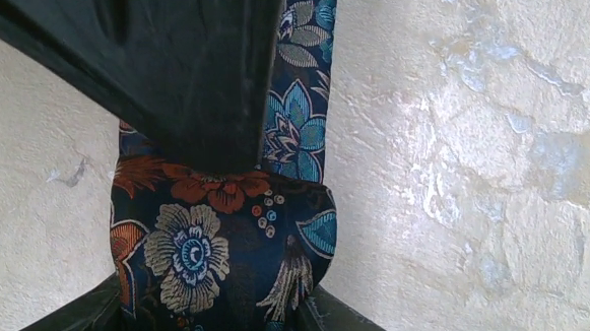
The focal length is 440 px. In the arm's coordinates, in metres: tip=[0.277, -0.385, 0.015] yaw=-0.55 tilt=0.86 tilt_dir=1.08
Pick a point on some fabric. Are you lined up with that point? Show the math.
Fabric: at (222, 239)
Spot straight below the gripper: (217, 262)
Gap right in the picture: about 0.007 m
Gap up in the picture: about 0.012 m
Picture right, in the arm's axes = (cos(yaw), sin(yaw)) = (cos(-0.55), sin(-0.55)) = (0.853, -0.523)
Picture up, in the arm's axes = (-sin(yaw), cos(yaw)) = (0.523, 0.853)
Move = gap right * picture right + gap up * picture up = 0.007 * (0.853, -0.523) + 0.012 * (0.523, 0.853) = (0.012, 0.007) m
New position = tip + move = (0.277, -0.385) + (0.012, 0.007) = (0.289, -0.378) m
Length of the move = sqrt(0.012^2 + 0.007^2) = 0.014 m
Lined up (within 0.02 m)? 0.014 < 0.02, so yes
